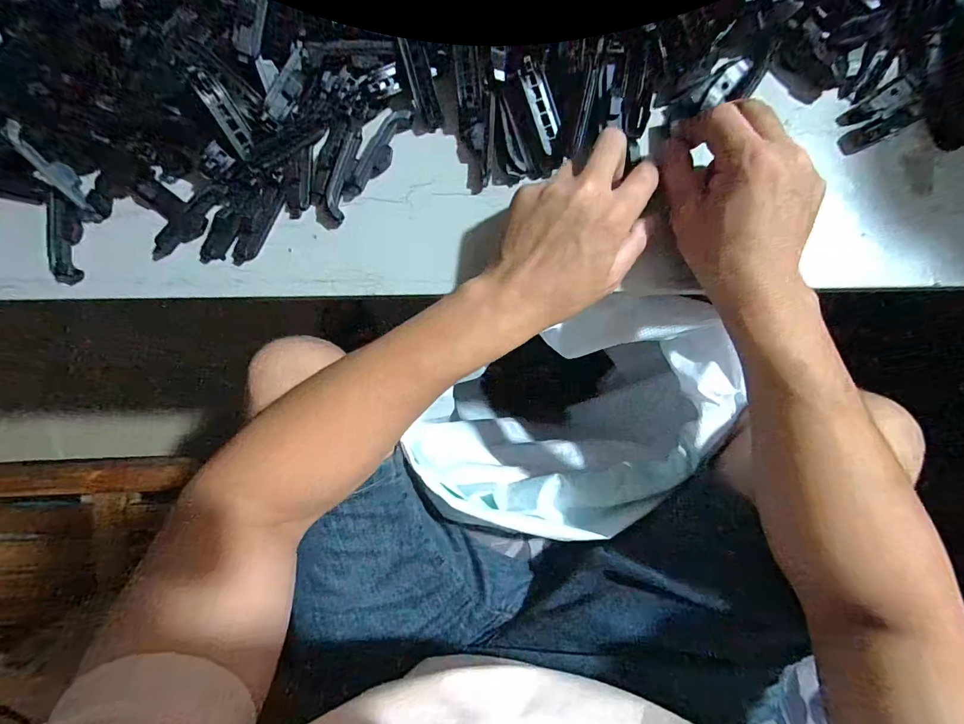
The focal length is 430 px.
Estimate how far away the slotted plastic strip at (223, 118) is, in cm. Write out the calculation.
Edges: (191, 68), (250, 157)
Physical size ≈ 7.7 cm
Apparent size = sqrt((250 - 191)^2 + (157 - 68)^2) = 107 px
Depth = focal length * physical size / apparent size = 430 * 7.7 / 107 = 30.9 cm
